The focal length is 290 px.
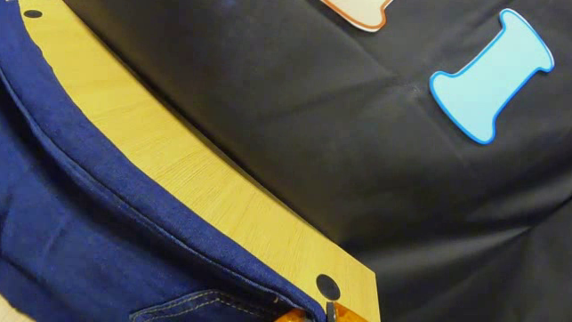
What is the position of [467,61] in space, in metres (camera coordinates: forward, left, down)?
(0.371, -0.288, -0.192)

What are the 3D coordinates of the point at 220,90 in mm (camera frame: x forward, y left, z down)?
(457, 112, -134)

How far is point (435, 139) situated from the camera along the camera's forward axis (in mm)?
431

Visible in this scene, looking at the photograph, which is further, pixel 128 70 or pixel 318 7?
pixel 128 70

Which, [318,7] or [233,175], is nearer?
[318,7]

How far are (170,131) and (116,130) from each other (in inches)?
4.55

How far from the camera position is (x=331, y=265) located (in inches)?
20.12

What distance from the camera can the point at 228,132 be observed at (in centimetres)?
50.0

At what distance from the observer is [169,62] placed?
17.82 inches

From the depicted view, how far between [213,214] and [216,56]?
0.281m

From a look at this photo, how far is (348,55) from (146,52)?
367 millimetres

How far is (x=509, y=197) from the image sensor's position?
1.588ft

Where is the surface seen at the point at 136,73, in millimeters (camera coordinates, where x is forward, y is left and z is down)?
(506, 312, -206)

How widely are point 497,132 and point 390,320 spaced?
0.650m

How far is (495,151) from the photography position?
42.8 cm

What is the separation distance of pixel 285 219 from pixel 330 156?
161 millimetres

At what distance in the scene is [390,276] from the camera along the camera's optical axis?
0.628 meters

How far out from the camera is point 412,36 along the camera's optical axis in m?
0.366

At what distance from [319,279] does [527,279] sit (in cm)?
54.4

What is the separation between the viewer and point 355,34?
0.371 m
